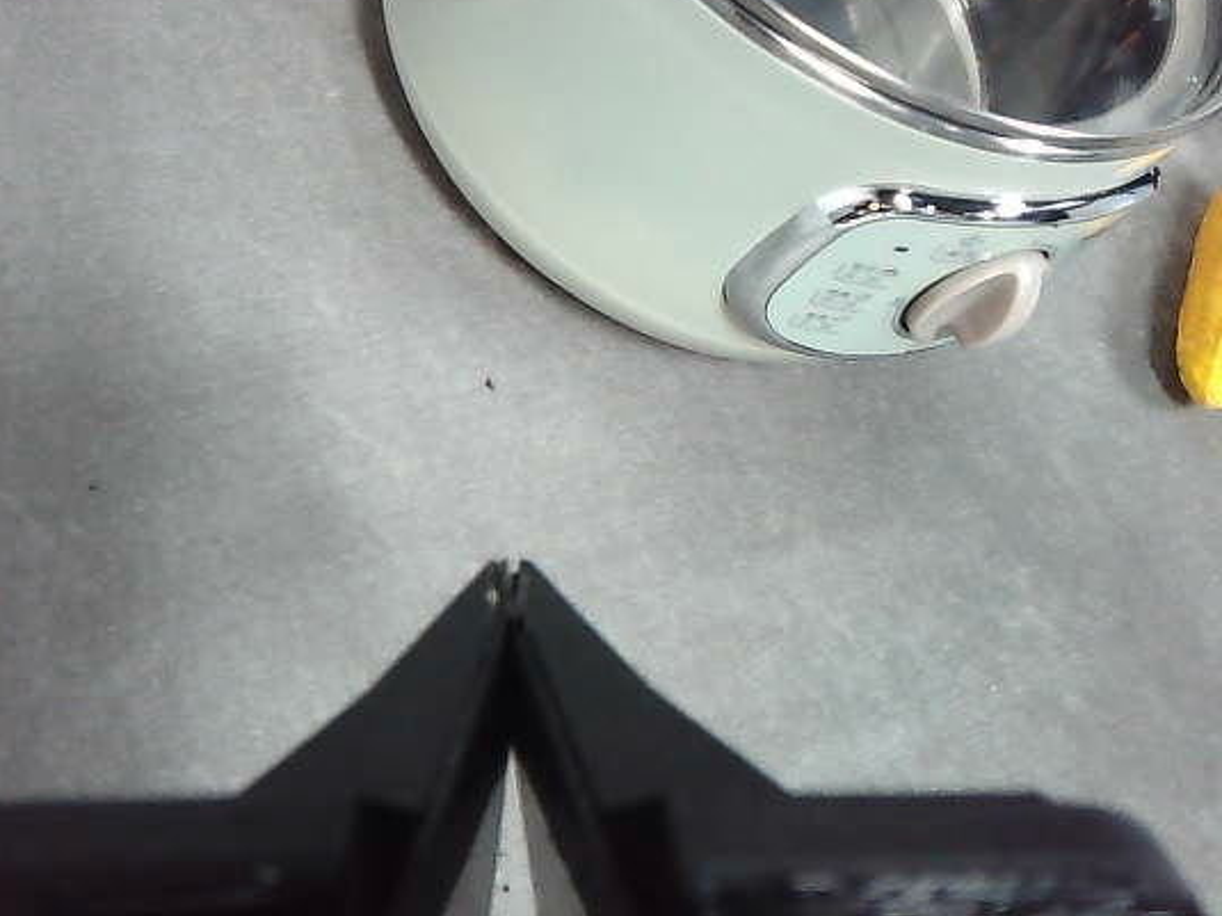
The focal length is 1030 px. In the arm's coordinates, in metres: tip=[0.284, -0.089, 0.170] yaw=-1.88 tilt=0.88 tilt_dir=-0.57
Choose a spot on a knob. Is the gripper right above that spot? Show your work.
Knob: pixel (976, 307)
Where the gripper would land: (330, 768)
Offset right in the image ≈ 0.155 m
Offset up in the image ≈ 0.113 m
Image right, in the arm's axes = (cos(yaw), sin(yaw)) = (cos(-1.88), sin(-1.88)) = (-0.304, -0.953)
Image up, in the arm's axes = (-sin(yaw), cos(yaw)) = (0.953, -0.304)
Move = offset right × image right + offset up × image up = 0.155 × (-0.304, -0.953) + 0.113 × (0.953, -0.304) = (0.061, -0.182) m
Goal = tip + move = (0.284, -0.089) + (0.061, -0.182) = (0.345, -0.271) m
Length of the move = √(0.061² + (-0.182)²) = 0.192 m
Lined up (within 0.02 m)? 0.192 ≥ 0.02, so no
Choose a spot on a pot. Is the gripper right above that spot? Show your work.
Pot: pixel (798, 99)
Where the gripper would land: (330, 768)
Offset right in the image ≈ 0.075 m
Offset up in the image ≈ 0.124 m
Image right, in the arm's axes = (cos(yaw), sin(yaw)) = (cos(-1.88), sin(-1.88)) = (-0.304, -0.953)
Image up, in the arm's axes = (-sin(yaw), cos(yaw)) = (0.953, -0.304)
Move = offset right × image right + offset up × image up = 0.075 × (-0.304, -0.953) + 0.124 × (0.953, -0.304) = (0.095, -0.109) m
Goal = tip + move = (0.284, -0.089) + (0.095, -0.109) = (0.379, -0.198) m
Length of the move = √(0.095² + (-0.109)²) = 0.145 m
Lined up (within 0.02 m)? 0.145 ≥ 0.02, so no
